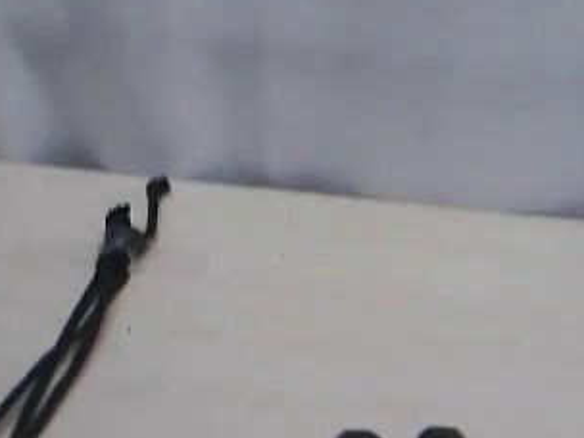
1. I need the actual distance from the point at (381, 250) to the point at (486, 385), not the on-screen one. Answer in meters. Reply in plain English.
The straight-line distance between the point at (381, 250) and the point at (486, 385) is 0.16 meters.
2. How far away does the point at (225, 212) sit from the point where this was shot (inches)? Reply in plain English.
In camera coordinates, the point at (225, 212) has a depth of 29 inches.
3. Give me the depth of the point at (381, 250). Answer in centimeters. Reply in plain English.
From where the picture was taken, the point at (381, 250) is about 70 centimeters away.
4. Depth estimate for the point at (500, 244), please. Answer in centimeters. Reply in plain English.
From where the picture was taken, the point at (500, 244) is about 71 centimeters away.
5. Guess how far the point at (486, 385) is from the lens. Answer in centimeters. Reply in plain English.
The point at (486, 385) lies at roughly 57 centimeters from the camera.
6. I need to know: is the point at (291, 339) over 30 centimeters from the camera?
yep
